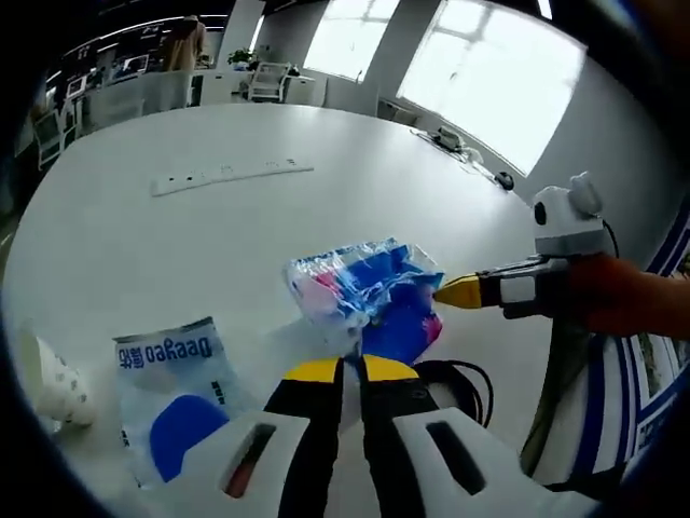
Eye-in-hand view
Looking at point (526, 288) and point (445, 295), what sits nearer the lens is point (526, 288).
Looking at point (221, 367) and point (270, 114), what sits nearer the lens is point (221, 367).
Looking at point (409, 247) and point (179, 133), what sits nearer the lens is point (409, 247).
